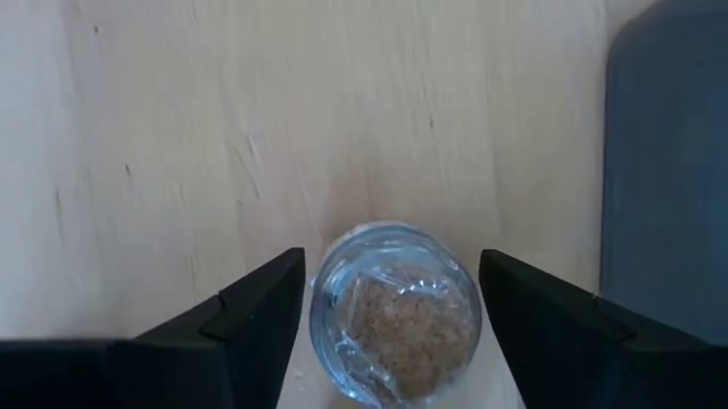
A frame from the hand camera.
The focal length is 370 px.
**Could you estimate how far pixel (x=580, y=239) is from the camera?
A. 95 millimetres
B. 135 millimetres**
B

**Could you estimate how far pixel (x=438, y=81) is from the camera?
A. 129 millimetres
B. 217 millimetres**
A

**Could you estimate how far pixel (x=350, y=299) is from the camera?
A. 266 millimetres
B. 88 millimetres
C. 461 millimetres
D. 153 millimetres**
B

**Could you estimate how far pixel (x=247, y=140) is from the camera?
A. 537 millimetres
B. 126 millimetres
C. 61 millimetres
D. 260 millimetres**
B

**Could you estimate how far pixel (x=73, y=319) is from the camera?
A. 269 millimetres
B. 125 millimetres**
B

